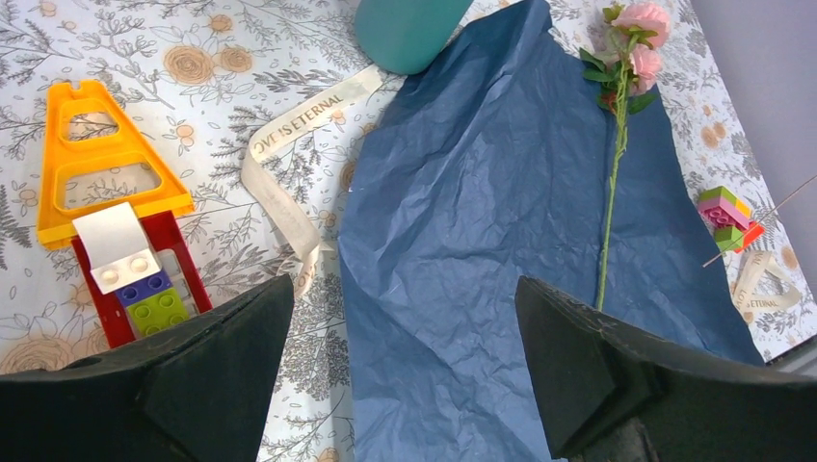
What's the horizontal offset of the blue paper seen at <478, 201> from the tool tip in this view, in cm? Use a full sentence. The arm's lateral step to align the jaws with the blue paper seen at <478, 201> is 7.3 cm to the right.
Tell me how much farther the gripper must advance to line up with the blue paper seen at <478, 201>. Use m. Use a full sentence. Counting only the direction the gripper points, the blue paper seen at <478, 201> is ahead of the jaw tips by 0.226 m.
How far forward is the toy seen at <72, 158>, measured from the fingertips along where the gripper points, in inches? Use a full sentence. Ignoring sideways offset, the toy seen at <72, 158> is ahead of the fingertips along the tool axis by 5.9 in.
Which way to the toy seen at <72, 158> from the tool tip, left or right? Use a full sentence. Relative to the gripper, the toy seen at <72, 158> is on the left.
